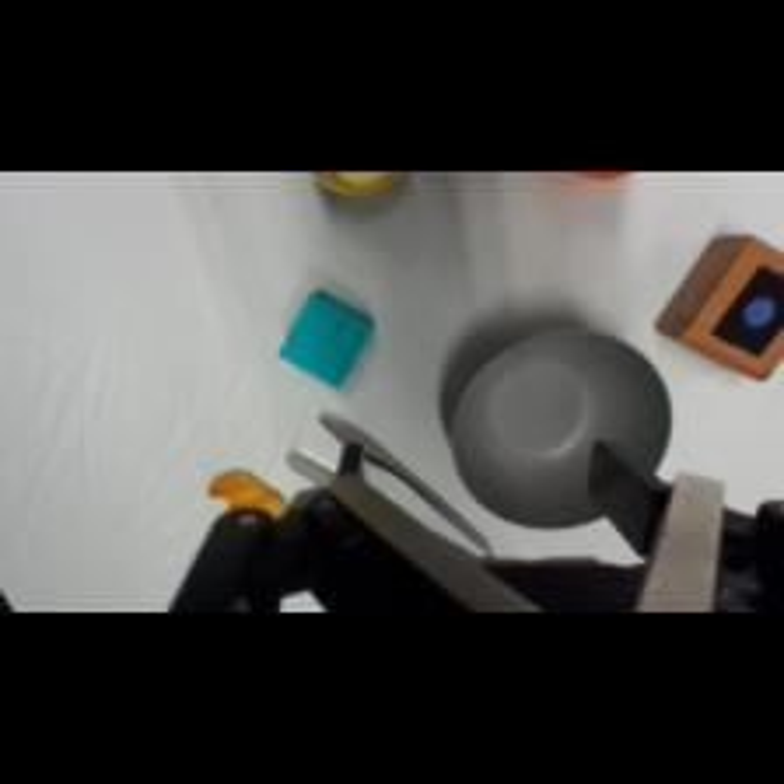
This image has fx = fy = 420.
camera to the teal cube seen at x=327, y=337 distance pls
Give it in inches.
~13.0 inches.
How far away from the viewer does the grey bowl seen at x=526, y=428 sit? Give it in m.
~0.400 meters.
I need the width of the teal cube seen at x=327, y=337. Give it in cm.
~5.4 centimeters.
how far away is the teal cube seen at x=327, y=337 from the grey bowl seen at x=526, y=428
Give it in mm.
~206 millimeters.
